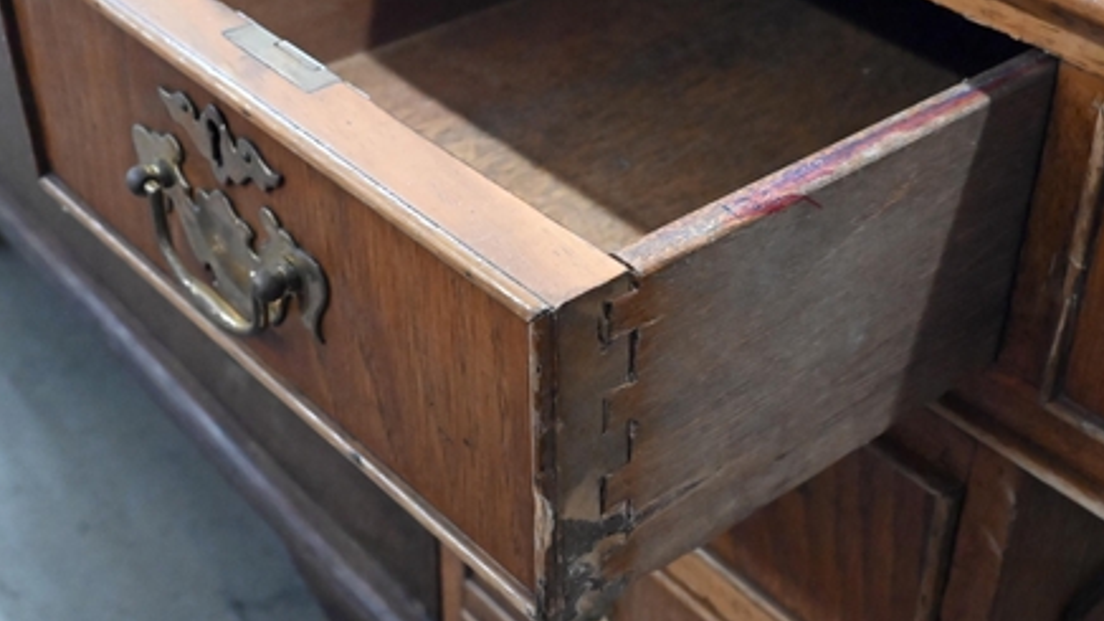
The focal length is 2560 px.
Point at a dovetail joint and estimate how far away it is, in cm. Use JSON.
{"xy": [616, 404], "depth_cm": 82.4}
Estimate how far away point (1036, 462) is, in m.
0.978
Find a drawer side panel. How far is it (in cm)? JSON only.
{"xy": [814, 323], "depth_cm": 87.2}
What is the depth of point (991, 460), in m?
0.999
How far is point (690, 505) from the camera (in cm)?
88.0
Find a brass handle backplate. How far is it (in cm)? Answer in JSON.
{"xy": [224, 239], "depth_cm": 95.3}
